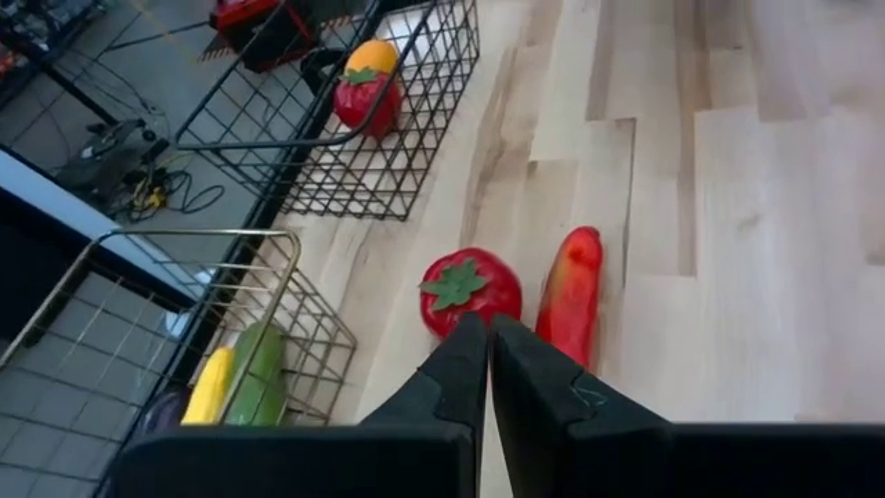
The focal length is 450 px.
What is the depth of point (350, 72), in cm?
46.9
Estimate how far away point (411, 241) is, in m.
0.399
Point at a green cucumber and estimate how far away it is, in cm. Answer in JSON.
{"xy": [259, 396], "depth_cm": 31.4}
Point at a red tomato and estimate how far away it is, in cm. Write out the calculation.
Location: (468, 284)
Opposite edges: (421, 302), (516, 277)
Apparent span = sqrt((516 - 421)^2 + (302 - 277)^2) = 98 px
Actual span: about 6.3 cm
Distance from the camera = focal length * actual span / apparent span = 450 * 6.3 / 98 = 28.9 cm
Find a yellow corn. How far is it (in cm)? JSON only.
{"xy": [213, 382], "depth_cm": 34.7}
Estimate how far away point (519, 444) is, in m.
0.078
